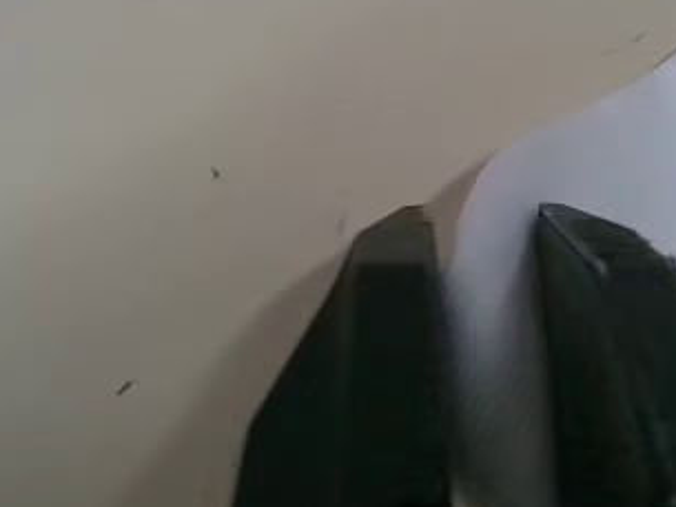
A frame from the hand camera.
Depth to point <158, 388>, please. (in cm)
9.4 cm
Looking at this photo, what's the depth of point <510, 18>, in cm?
13.0 cm
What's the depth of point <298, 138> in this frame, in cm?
11.1 cm
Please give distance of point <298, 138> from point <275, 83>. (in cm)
0.9 cm
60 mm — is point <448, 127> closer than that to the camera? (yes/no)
no
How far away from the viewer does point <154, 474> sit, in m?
0.090 m
